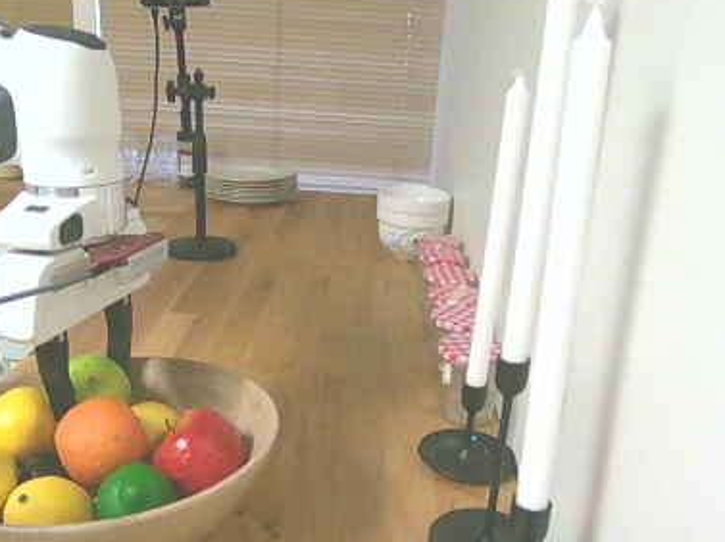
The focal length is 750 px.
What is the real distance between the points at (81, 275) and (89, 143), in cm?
11.9
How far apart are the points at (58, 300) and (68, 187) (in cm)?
9.7
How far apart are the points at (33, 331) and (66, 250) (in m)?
0.072
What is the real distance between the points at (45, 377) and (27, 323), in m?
0.087
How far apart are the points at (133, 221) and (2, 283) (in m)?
0.165
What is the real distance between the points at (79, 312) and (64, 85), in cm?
19.8
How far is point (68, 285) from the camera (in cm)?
65.1
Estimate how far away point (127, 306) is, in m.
0.759
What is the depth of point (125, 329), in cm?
76.1
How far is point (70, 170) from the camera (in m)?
0.631
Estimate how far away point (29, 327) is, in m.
0.608
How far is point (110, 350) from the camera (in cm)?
76.2
